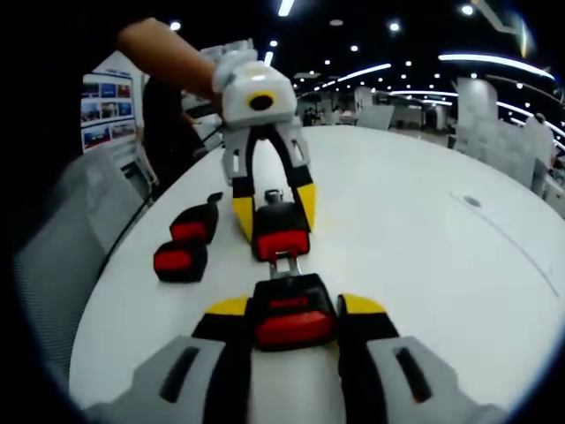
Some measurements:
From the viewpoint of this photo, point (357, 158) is 460mm away.
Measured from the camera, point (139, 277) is 152mm away.
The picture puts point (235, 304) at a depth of 92mm.
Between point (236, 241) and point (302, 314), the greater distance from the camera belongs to point (236, 241).
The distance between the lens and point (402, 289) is 121mm.
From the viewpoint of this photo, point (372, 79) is 4603mm away.
